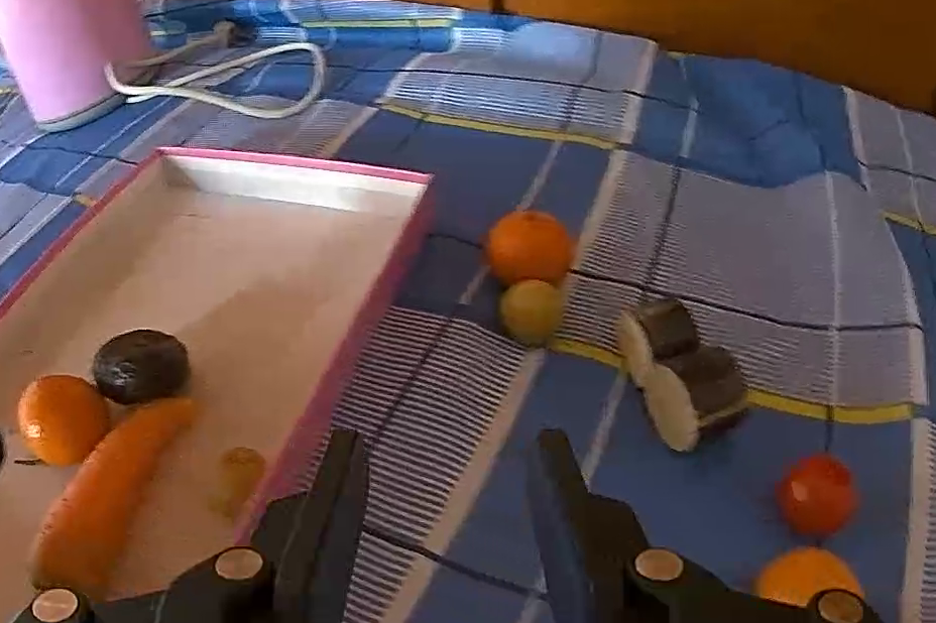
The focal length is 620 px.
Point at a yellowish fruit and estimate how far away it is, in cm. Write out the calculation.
Position in the image: (530, 307)
Edges: (531, 279), (531, 345)
Size in pixels = 345 - 279 = 66 px
Physical size ≈ 2.7 cm
Depth = focal length · physical size / size in pixels = 620 · 2.7 / 66 = 25.4 cm
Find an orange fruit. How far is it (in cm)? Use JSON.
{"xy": [65, 416], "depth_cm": 20.6}
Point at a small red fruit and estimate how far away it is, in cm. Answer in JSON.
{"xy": [815, 494], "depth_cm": 17.4}
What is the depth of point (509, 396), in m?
0.24
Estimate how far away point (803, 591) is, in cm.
14.4
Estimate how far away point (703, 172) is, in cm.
33.7
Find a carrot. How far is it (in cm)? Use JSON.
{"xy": [82, 539], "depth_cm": 17.2}
